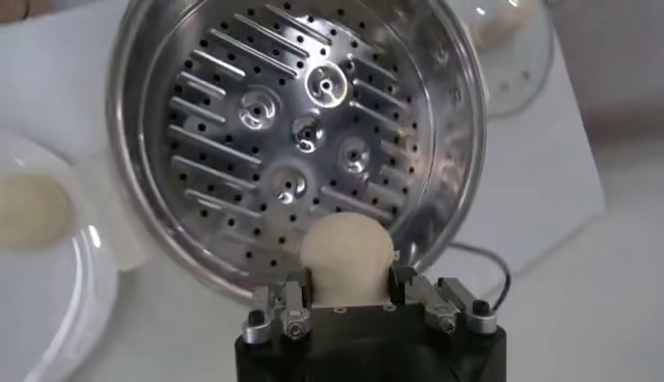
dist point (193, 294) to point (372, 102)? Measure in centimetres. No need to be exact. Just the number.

33

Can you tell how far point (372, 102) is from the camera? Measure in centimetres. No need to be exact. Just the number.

35

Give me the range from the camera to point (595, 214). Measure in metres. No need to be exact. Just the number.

0.69

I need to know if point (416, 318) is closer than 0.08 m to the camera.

no

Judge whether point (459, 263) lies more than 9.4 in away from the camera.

yes

